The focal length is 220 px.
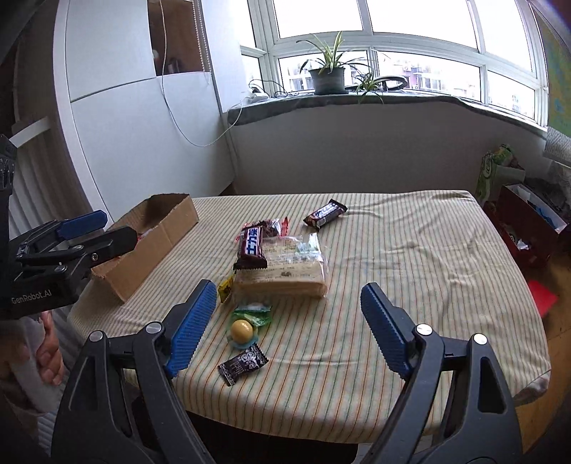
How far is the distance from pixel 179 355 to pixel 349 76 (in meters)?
1.108

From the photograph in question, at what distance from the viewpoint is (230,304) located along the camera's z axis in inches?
10.33

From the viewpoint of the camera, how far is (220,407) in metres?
0.159

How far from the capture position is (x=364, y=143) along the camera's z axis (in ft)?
2.415

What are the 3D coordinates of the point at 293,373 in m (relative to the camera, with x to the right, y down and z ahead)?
(0.007, 0.143, 0.179)

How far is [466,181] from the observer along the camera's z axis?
2.231 feet

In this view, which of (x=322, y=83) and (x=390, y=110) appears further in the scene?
(x=322, y=83)

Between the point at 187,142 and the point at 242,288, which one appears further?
the point at 187,142

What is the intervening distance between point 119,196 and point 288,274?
0.491m

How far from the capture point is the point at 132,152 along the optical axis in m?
0.467

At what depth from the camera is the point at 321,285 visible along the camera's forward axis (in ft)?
0.782

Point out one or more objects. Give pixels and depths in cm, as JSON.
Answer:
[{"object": "worktop", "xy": [410, 250], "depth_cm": 28.7}]

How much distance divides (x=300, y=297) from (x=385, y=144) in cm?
69.3

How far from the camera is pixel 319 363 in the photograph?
0.184 meters

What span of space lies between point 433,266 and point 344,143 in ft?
2.048

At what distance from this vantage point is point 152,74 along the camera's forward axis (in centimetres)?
45.8

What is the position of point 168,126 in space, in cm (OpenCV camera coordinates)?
(-37.5, -31.7, 57.8)

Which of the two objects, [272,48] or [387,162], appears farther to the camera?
[272,48]
